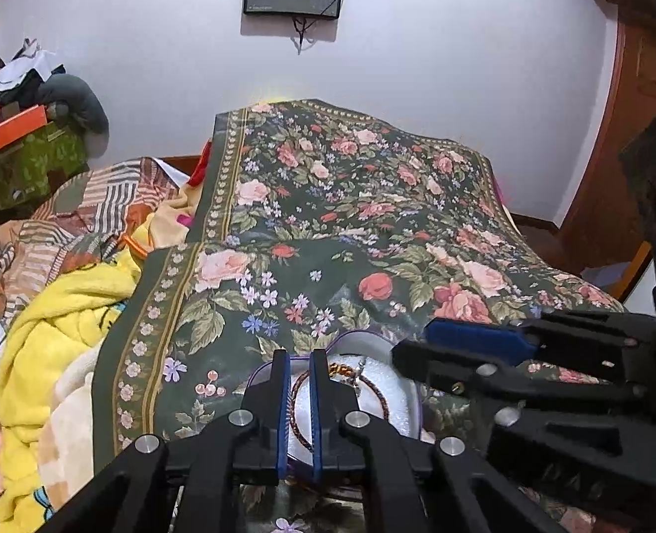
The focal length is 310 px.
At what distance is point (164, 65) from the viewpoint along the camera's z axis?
1.006 m

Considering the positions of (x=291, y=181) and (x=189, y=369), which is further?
(x=291, y=181)

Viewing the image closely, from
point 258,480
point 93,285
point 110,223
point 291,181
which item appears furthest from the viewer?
point 110,223

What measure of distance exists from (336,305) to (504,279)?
19.4 centimetres

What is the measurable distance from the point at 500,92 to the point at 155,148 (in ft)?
6.028

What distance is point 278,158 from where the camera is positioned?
0.528 metres

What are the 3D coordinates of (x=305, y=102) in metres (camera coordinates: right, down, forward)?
(-0.048, -0.405, 0.674)

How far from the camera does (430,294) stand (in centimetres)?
24.0

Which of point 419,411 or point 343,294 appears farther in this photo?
point 343,294

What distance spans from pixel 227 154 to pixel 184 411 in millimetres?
469

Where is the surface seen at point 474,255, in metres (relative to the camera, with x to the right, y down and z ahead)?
(0.171, -0.014, 0.326)

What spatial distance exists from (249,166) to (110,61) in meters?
1.252

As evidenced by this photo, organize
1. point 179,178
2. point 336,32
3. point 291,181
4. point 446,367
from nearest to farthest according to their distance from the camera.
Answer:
point 446,367
point 291,181
point 179,178
point 336,32

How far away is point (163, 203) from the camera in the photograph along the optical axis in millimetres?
478

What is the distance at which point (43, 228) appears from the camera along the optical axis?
18.98 inches

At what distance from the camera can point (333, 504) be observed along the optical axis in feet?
0.423

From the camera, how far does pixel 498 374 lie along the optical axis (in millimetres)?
89

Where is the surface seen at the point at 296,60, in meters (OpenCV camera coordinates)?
(-0.117, -0.913, 1.123)

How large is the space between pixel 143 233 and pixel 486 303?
49.0 cm

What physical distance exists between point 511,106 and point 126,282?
1887 millimetres

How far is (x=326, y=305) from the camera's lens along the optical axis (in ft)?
0.765

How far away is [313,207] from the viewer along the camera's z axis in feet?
1.644
